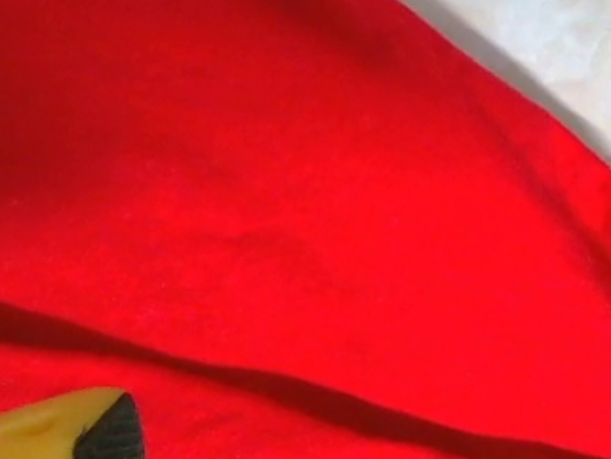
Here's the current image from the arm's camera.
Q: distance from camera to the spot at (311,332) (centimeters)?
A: The depth of the spot at (311,332) is 15.9 centimeters.
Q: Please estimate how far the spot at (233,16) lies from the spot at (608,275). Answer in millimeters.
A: Going straight from the spot at (233,16) to the spot at (608,275) covers 112 millimeters.
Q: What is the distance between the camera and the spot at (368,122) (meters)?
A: The spot at (368,122) lies at roughly 0.146 meters from the camera.
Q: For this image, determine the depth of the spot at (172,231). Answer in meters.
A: The camera is separated from the spot at (172,231) by 0.143 meters.
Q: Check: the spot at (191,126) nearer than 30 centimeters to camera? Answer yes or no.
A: Yes.
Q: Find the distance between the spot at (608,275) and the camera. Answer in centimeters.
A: In camera coordinates, the spot at (608,275) has a depth of 18.1 centimeters.
